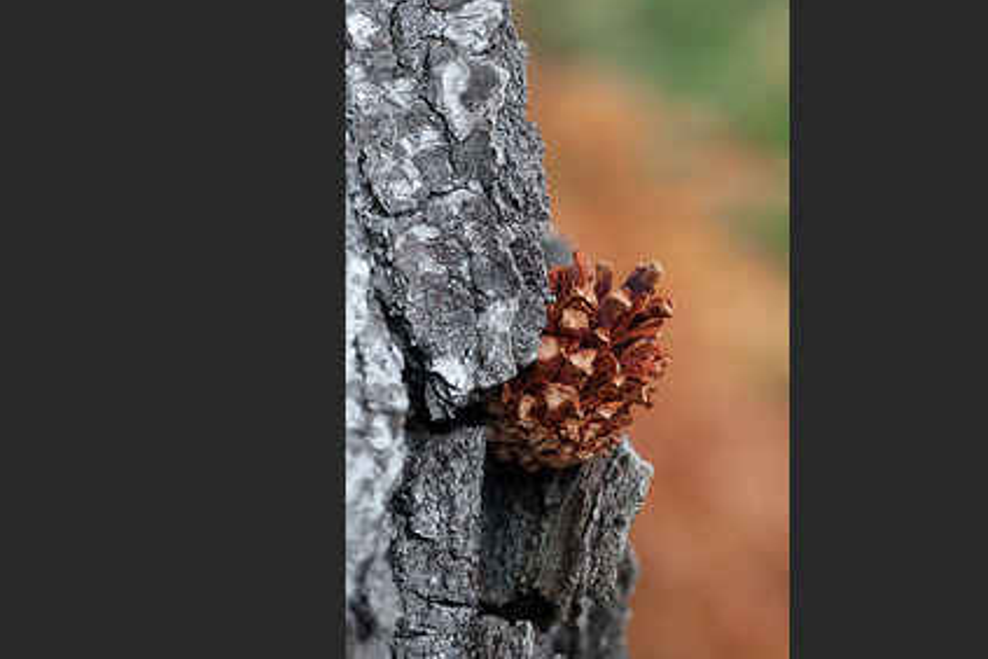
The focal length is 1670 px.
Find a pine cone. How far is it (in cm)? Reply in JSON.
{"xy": [585, 368], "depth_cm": 44.6}
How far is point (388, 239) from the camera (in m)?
0.42
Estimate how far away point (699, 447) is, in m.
0.52
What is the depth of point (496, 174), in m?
0.44
